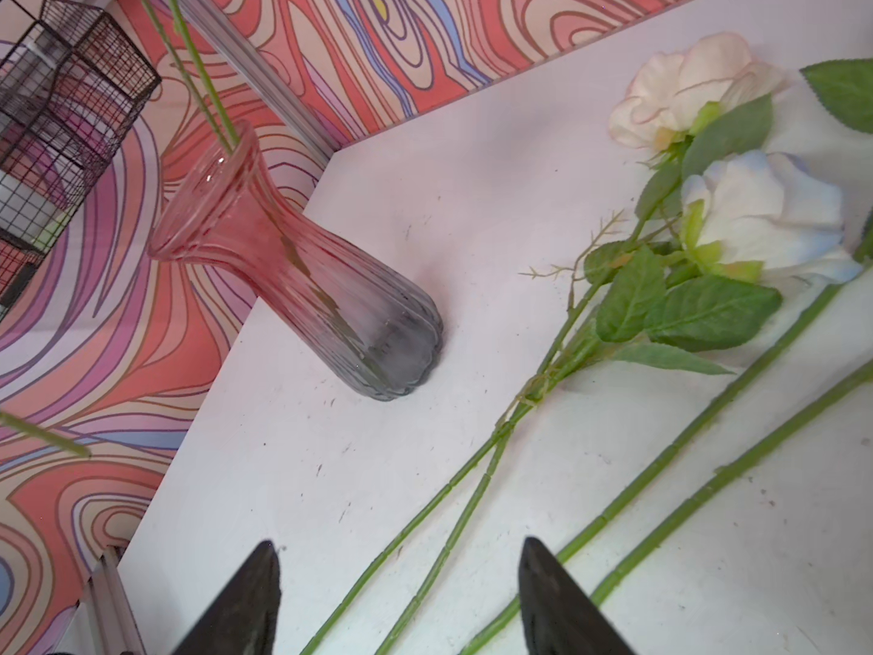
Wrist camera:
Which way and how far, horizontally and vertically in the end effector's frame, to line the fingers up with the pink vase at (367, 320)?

Left: 1.4 cm / down: 4.3 cm

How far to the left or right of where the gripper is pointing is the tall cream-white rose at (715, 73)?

Right: 20.5 cm

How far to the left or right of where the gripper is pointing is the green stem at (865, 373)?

Right: 21.3 cm

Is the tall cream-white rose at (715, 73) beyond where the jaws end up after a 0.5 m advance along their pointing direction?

No

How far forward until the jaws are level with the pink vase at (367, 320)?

20.9 cm

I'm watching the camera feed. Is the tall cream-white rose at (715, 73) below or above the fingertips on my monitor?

Above

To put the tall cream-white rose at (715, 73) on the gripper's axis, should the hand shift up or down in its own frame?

Up

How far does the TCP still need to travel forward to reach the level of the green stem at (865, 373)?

8.9 cm

